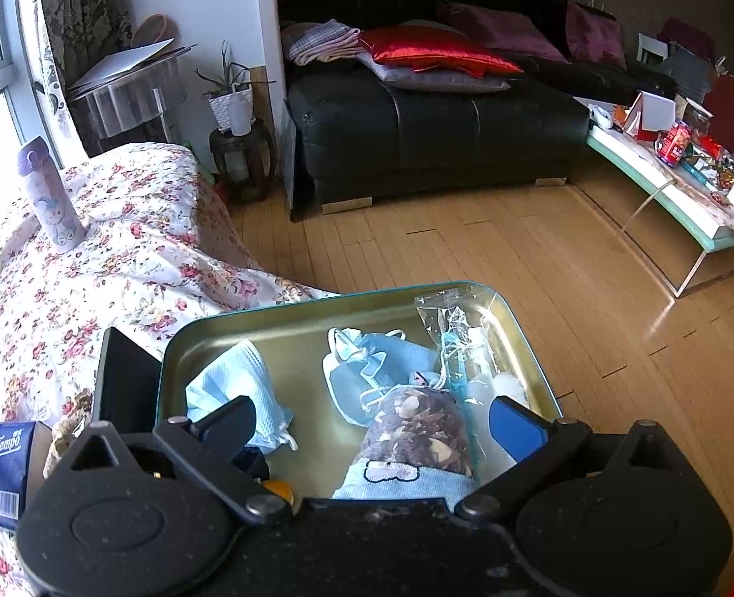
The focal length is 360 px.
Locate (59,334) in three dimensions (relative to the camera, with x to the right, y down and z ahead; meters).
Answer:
(-0.348, 0.037, 0.306)

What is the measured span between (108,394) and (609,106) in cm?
186.5

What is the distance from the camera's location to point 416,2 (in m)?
1.55

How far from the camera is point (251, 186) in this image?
3.580ft

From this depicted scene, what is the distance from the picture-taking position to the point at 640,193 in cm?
117.7

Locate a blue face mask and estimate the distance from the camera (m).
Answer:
(367, 369), 0.244 m

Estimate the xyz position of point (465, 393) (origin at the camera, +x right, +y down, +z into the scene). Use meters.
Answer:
(0.071, 0.068, 0.253)

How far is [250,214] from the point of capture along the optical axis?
108.3 centimetres

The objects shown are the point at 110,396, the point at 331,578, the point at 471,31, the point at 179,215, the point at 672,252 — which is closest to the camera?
the point at 331,578

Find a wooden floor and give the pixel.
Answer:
(465, 251)

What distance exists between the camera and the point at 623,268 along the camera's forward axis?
895 mm

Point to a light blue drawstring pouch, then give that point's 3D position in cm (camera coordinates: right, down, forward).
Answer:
(239, 379), at (-8.6, 5.4, 23.2)

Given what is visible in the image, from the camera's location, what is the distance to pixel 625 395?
634 millimetres

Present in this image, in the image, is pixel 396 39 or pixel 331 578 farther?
pixel 396 39

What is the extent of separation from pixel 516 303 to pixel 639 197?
3.102 feet

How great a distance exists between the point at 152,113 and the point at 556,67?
1.79m

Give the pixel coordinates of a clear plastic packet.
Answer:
(465, 340)

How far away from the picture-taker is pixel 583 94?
4.805ft

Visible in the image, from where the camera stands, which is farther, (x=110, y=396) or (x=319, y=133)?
(x=319, y=133)

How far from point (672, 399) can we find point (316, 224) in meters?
1.05

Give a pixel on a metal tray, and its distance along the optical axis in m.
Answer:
(278, 320), 0.304 m

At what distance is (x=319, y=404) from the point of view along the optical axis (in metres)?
0.27

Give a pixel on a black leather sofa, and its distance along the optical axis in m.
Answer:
(440, 123), 0.887 m
